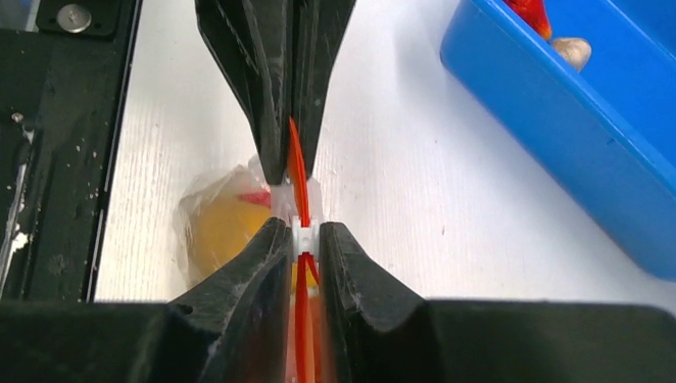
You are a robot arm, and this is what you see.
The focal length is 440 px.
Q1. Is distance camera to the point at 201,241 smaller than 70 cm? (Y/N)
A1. Y

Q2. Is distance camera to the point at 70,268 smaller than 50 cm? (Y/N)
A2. Y

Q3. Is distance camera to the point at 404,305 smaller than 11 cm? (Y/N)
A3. Y

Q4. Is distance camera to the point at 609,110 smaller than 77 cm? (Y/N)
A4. Y

